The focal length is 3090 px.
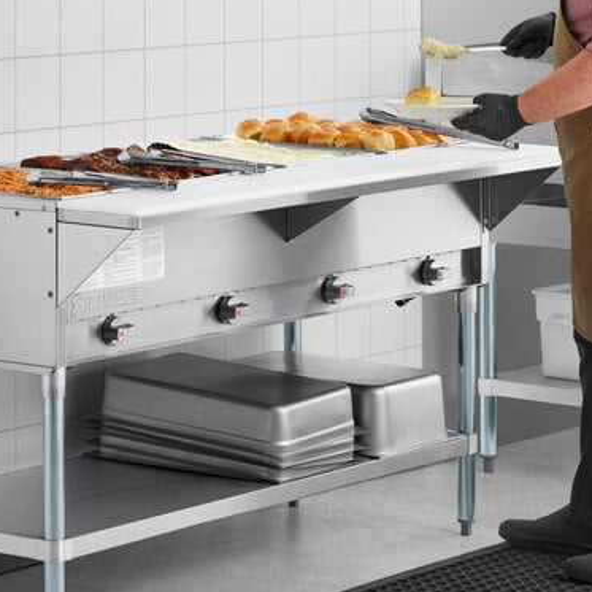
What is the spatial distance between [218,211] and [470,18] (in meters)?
2.57

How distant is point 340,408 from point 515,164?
0.67 metres

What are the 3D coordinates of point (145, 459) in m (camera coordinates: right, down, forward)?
(-0.34, 0.36, 6.88)

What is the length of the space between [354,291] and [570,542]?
0.74 m

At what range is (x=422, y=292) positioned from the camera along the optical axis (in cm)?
701

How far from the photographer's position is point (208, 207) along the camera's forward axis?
5909 millimetres

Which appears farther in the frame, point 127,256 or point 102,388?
point 102,388

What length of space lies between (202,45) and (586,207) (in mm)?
1362

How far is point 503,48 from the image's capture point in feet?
25.4

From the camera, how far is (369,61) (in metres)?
8.13

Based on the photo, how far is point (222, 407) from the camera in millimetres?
6723

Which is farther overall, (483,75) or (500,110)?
(483,75)

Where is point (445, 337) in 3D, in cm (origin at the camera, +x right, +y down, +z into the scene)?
(41, 11, 859)

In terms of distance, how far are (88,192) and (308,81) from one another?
1.94m

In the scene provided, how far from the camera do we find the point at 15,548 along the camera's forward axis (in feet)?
19.7

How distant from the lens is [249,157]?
21.7 ft

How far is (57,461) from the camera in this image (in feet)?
19.4

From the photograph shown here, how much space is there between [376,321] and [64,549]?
2503mm

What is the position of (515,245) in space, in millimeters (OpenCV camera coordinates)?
(615, -143, 8698)

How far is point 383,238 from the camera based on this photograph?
6.81 metres
